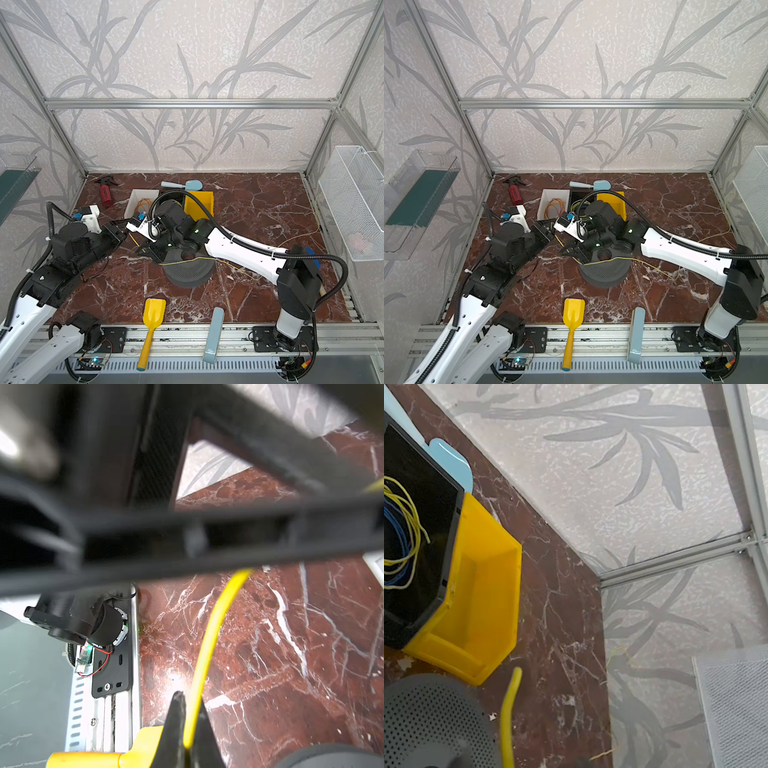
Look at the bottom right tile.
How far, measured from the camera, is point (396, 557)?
39.6 cm

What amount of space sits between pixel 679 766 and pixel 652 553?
1.515 feet

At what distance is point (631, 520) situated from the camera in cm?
87.9

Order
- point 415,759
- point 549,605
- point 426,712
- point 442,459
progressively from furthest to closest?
point 549,605 > point 442,459 > point 426,712 > point 415,759

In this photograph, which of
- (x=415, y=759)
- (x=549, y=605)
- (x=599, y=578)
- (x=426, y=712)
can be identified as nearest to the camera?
(x=415, y=759)

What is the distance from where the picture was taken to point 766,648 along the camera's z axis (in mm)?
755

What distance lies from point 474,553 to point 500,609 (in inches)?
3.65

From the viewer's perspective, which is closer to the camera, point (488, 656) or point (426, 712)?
point (426, 712)

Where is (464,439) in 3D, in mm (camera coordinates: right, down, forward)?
(-186, -211, 584)

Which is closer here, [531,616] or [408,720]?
[408,720]

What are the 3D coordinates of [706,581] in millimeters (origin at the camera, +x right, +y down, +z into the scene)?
(305, 10, 949)

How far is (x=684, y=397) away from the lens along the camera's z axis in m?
0.622

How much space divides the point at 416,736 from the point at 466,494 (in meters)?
0.251

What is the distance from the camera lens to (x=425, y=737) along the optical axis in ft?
0.999

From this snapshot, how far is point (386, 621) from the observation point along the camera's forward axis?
1.061 ft

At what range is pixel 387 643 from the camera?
13.18 inches

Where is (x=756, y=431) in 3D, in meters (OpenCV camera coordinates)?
(0.306, -0.236, 0.689)

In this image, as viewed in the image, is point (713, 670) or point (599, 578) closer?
point (713, 670)

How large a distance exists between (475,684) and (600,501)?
0.500 meters

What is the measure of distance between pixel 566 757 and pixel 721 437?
589mm

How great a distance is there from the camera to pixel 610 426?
2.158ft

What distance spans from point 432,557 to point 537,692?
313 mm

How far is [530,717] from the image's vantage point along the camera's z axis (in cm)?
56.6
